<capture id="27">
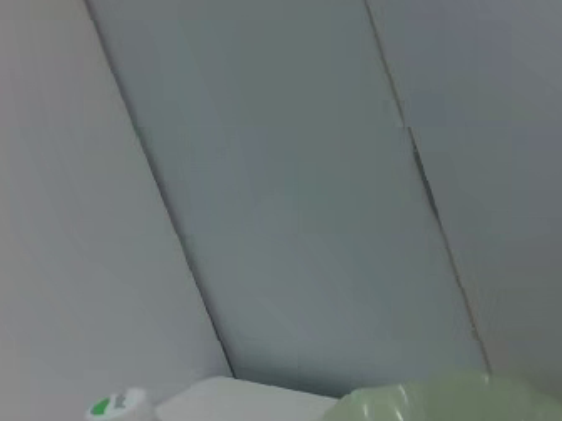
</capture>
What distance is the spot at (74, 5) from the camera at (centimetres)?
93.6 cm
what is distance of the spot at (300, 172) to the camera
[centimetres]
78.5 cm
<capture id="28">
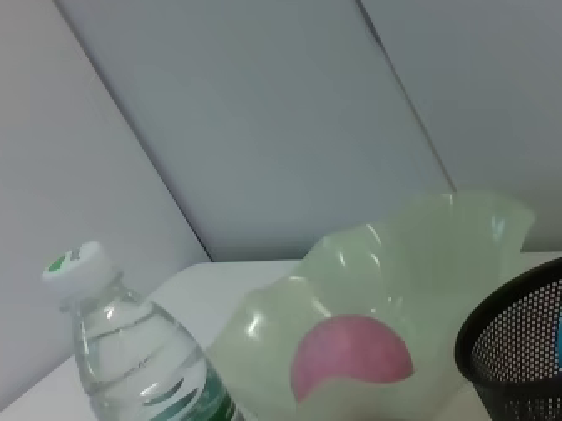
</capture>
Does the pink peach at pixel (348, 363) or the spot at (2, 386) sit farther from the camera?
the spot at (2, 386)
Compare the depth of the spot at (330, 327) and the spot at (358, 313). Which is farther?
the spot at (358, 313)
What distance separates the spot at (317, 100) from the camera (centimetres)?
74.5 cm
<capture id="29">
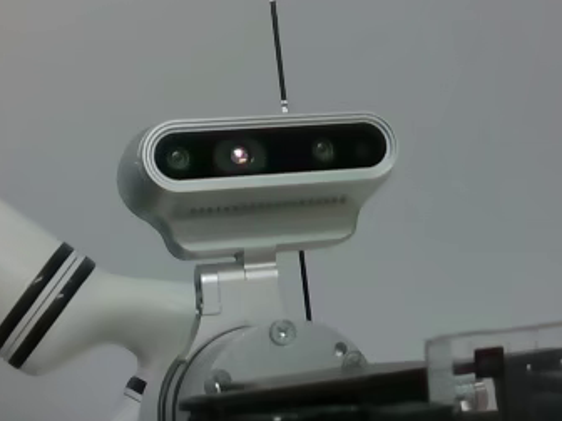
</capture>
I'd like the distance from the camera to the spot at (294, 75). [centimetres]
78.7 cm
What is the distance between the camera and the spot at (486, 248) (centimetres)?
81.9 cm
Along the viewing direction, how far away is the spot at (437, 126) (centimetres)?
79.7 cm
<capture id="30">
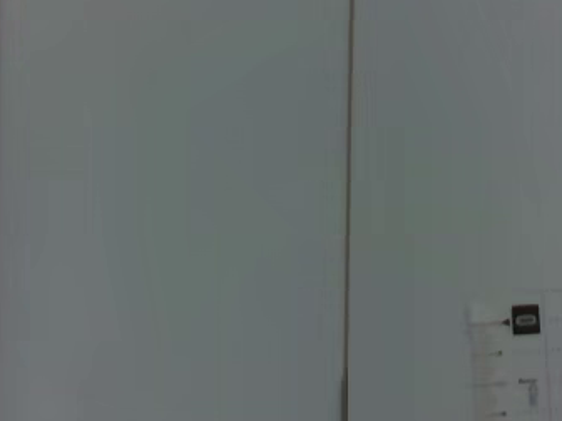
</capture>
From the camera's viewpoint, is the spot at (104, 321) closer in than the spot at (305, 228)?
no
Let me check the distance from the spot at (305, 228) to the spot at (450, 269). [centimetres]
9.6 cm
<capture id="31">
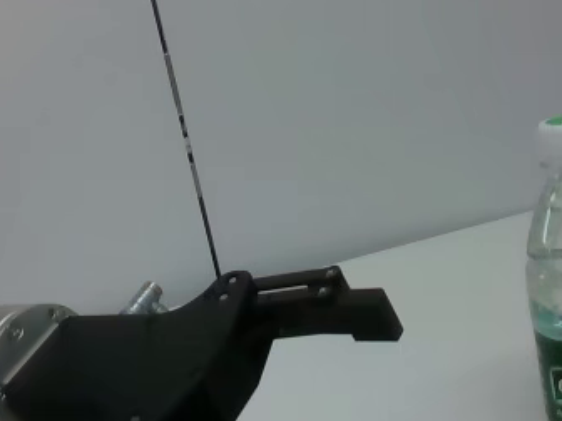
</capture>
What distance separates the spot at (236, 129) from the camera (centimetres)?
88.3 cm
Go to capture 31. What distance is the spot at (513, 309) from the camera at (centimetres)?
72.5 cm
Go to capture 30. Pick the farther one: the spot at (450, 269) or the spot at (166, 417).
the spot at (166, 417)
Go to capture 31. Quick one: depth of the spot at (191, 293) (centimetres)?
91.2 cm
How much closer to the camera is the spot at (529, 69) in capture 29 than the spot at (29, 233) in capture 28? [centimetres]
13.9 cm
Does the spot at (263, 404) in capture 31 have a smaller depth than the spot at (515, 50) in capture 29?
yes
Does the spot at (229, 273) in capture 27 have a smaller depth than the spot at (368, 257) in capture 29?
no
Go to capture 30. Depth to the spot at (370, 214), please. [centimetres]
47.6 cm
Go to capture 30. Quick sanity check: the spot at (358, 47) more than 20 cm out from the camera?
yes
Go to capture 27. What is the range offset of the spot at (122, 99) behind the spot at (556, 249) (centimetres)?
36.3 cm
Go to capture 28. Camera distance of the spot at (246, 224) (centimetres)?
93.8 cm
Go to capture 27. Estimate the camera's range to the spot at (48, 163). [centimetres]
92.9 cm
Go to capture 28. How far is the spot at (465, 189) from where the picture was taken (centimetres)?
68.4 cm
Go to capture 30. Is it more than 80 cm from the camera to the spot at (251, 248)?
no
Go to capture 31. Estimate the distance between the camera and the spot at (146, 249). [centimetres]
89.2 cm
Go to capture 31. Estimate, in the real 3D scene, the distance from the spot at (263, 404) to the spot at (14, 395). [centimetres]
28.1 cm
